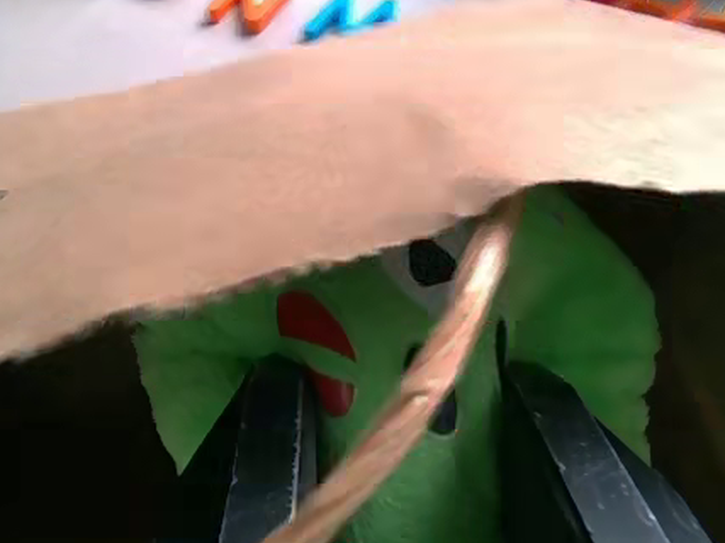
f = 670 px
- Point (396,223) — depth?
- 6.8 centimeters.
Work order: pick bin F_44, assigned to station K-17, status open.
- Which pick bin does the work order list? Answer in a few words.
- Bin F_44
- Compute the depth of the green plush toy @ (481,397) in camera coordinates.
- 8.3 centimeters.
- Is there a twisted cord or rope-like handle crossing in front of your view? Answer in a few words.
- Yes, there is.
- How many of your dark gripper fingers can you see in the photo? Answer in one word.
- Two
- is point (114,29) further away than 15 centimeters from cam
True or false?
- True.
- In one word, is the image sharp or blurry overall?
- Blurry
